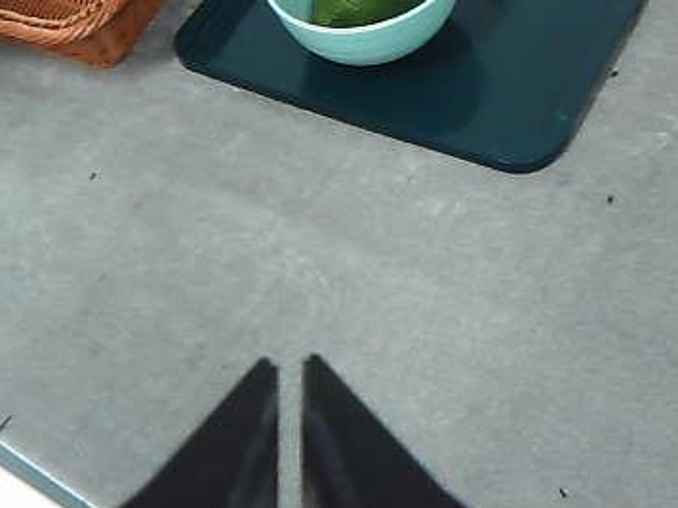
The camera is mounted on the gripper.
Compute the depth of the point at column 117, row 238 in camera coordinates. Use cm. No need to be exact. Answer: 49
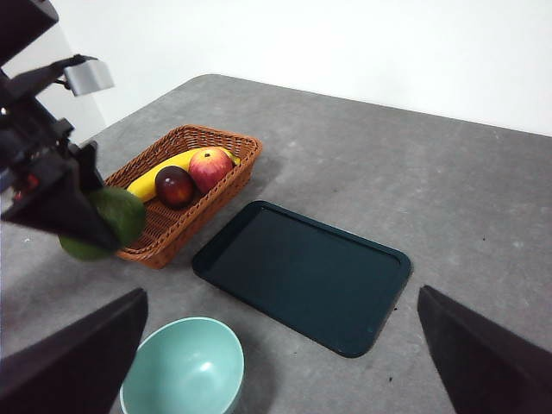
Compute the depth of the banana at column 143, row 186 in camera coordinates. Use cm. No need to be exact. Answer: 62
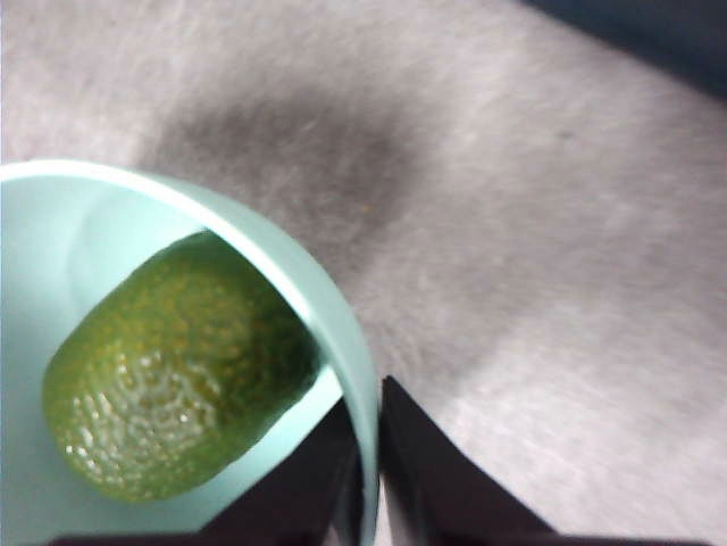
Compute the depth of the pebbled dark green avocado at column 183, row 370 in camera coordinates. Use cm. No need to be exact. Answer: 10
